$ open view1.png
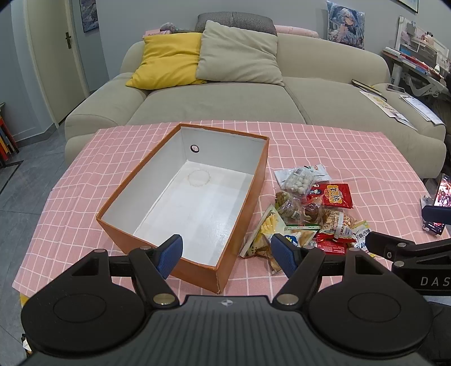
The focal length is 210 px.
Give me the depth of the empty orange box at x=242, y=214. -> 30.8 centimetres.
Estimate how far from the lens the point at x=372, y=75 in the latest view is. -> That's 109.6 centimetres.
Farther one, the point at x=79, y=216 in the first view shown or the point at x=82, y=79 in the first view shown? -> The point at x=82, y=79 in the first view shown is deeper.
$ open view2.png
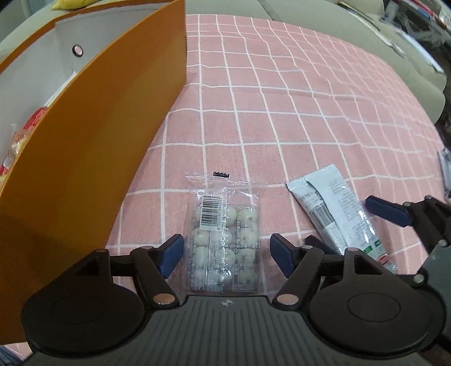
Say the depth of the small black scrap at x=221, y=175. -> Roughly 18.7 centimetres.
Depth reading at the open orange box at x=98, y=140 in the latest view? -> Roughly 11.2 centimetres from the viewpoint.
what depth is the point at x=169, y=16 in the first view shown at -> Around 103.3 centimetres.
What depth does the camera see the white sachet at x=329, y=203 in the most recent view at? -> It's roughly 17.5 centimetres from the lens.
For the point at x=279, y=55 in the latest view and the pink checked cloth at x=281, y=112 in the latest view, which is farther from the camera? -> My answer is the point at x=279, y=55 in the latest view.
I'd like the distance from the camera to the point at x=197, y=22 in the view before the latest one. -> Approximately 103.0 centimetres.
